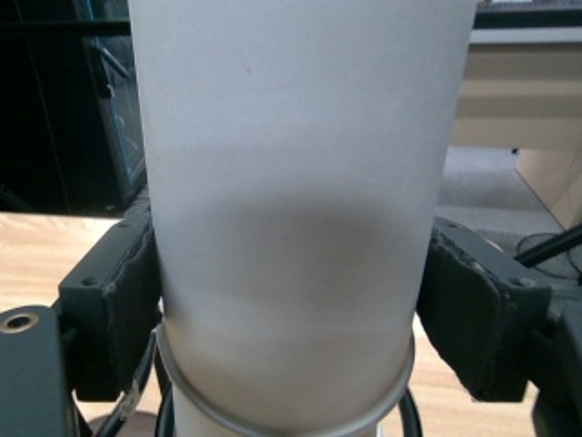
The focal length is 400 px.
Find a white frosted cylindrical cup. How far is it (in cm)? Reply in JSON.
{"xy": [299, 91], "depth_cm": 5.2}
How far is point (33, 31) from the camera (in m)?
1.07
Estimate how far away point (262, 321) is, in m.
0.07
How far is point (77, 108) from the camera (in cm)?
132.7
